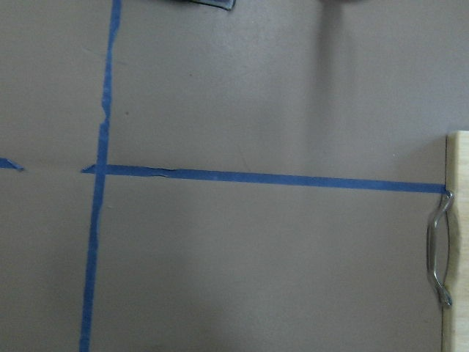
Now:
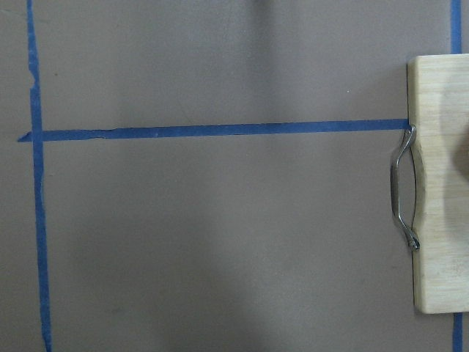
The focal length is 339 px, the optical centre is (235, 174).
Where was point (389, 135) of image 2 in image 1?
[427, 197]
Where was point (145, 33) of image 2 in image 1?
[214, 84]
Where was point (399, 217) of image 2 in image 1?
[435, 275]
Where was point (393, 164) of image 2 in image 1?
[430, 225]
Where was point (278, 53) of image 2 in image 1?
[332, 115]
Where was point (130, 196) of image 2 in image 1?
[183, 234]
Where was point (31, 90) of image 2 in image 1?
[101, 125]
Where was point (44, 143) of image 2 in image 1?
[106, 176]
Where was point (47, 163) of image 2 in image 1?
[107, 195]
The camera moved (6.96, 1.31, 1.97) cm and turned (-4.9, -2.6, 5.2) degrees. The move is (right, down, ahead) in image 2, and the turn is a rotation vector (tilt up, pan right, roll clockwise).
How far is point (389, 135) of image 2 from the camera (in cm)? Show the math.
Same point in image 1: (427, 197)
Lens distortion: small
Without the rotation = (427, 197) rotated by (4.9, 2.6, -5.2) degrees = (448, 150)
Shift in x = 448 - 389 = 59 px
Pixels from centre = 448 - 235 = 213 px
Depth = (focal length * move right - pixels from centre * move ahead) / shift = (339 * 6.96 - 213 * 1.97) / 59 = (2359.44 - 419.61) / 59 = 1939.83 / 59 = 32.9 cm
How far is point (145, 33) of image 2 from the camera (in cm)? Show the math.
Same point in image 1: (214, 84)
Lens distortion: small
Without the rotation = (214, 84) rotated by (4.9, 2.6, -5.2) degrees = (219, 54)
Shift in x = 219 - 145 = 74 px
Pixels from centre = 219 - 235 = -16 px
Depth = (focal length * move right - pixels from centre * move ahead) / shift = (339 * 6.96 - (-16) * 1.97) / 74 = (2359.44 - (-31.52)) / 74 = 2390.96 / 74 = 32.3 cm
